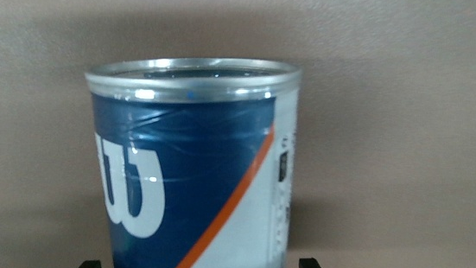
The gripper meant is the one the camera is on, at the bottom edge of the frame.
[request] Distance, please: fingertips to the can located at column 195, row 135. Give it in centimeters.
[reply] About 9.3 centimeters.
